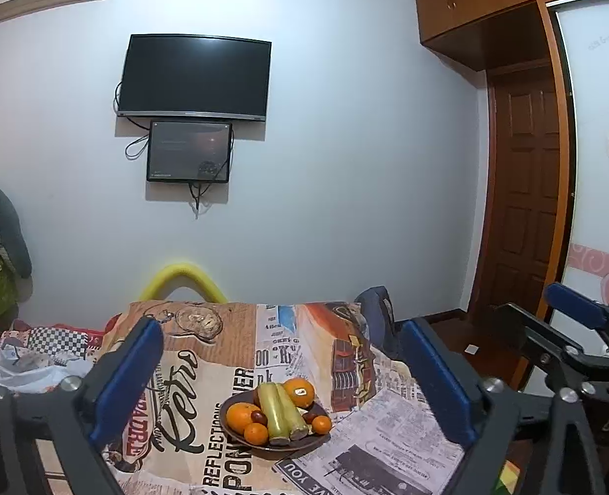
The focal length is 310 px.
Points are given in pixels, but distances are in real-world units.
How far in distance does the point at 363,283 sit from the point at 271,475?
1567 millimetres

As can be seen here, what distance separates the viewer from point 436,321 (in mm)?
2217

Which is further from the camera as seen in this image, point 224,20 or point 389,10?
point 389,10

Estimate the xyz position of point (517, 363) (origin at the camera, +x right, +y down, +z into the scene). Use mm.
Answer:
(1464, 798, 1596)

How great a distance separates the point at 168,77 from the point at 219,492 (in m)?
1.519

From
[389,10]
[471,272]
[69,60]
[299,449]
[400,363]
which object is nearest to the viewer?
[299,449]

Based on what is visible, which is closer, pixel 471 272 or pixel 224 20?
pixel 224 20

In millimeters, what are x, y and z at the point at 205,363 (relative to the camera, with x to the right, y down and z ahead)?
(-218, 260, 619)

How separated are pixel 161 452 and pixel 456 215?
2.249 m

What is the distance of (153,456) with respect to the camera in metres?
0.333

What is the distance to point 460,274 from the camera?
2227 millimetres

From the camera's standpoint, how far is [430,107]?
70.74 inches

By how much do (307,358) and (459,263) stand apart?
1.936 m

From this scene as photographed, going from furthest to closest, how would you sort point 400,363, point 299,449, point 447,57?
point 447,57
point 400,363
point 299,449

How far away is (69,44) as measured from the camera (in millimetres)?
958

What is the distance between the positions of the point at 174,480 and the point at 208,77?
1.499 metres

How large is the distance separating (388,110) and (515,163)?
103.9 centimetres

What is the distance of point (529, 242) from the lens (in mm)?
1683

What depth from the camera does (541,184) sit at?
1556 millimetres

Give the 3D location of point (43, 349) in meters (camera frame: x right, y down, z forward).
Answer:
(-0.812, 0.337, 0.654)

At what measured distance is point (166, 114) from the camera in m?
1.208

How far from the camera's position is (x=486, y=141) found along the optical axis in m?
1.967

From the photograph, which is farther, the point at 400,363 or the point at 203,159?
the point at 203,159
